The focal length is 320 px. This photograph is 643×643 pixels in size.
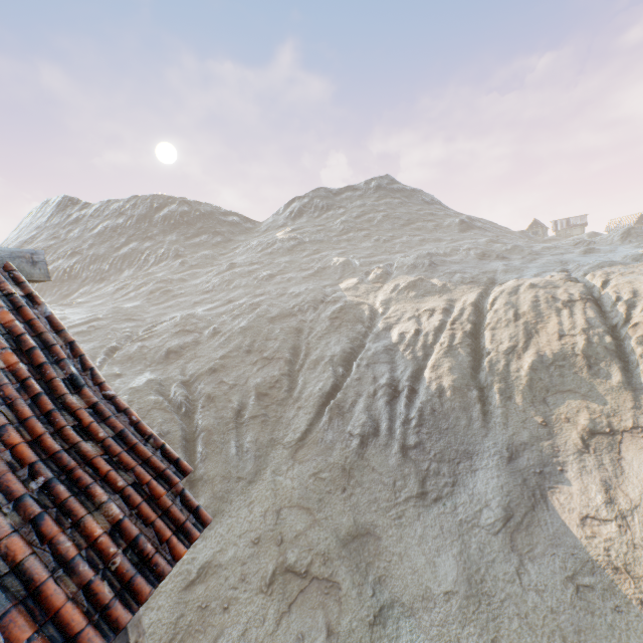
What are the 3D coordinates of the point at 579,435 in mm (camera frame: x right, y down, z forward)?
(15029, 6650, 18750)

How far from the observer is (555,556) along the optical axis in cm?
1419

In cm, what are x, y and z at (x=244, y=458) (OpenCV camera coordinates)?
(-533, 950, 2228)

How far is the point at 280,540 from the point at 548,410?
1819cm

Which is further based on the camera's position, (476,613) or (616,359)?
(616,359)

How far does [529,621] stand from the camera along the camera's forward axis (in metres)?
12.5

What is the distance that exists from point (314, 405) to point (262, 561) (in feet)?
36.8

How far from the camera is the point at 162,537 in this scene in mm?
2852

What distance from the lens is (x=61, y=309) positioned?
56750mm

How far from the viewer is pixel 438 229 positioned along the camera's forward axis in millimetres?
76438

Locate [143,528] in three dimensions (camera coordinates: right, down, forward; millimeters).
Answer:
(-1564, 1820, 2820)

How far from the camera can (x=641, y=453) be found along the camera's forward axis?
55.1ft

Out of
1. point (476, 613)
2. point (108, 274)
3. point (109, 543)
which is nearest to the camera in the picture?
point (109, 543)

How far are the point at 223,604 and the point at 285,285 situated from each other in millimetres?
42121

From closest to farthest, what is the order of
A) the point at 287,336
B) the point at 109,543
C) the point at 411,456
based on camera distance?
the point at 109,543 → the point at 411,456 → the point at 287,336

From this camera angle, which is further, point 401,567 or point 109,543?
point 401,567

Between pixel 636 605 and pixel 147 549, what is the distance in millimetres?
18533

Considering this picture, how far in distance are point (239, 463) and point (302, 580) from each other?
338 inches

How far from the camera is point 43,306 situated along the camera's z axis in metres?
3.76

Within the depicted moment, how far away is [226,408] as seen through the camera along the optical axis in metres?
26.3

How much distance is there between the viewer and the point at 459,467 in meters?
19.2

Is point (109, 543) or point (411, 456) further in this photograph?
point (411, 456)

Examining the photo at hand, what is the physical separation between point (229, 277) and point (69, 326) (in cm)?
2489
